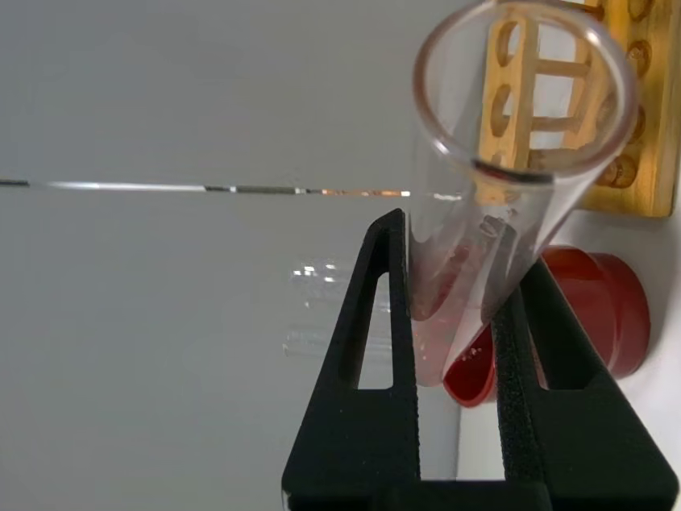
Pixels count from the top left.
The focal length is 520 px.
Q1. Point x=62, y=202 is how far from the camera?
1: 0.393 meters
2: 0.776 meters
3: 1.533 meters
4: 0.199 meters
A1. 1

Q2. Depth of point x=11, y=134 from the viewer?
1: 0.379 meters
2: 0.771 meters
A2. 1

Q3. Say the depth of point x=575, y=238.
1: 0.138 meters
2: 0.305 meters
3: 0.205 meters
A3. 2

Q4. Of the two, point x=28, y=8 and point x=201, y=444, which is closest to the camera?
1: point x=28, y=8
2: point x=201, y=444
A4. 1

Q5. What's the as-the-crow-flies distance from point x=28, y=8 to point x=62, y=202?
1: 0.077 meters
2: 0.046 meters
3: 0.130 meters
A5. 3

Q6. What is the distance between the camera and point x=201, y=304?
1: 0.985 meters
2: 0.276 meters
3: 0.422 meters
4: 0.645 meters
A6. 3

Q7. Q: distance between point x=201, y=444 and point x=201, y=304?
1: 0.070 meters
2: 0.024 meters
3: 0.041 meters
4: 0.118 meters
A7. 4

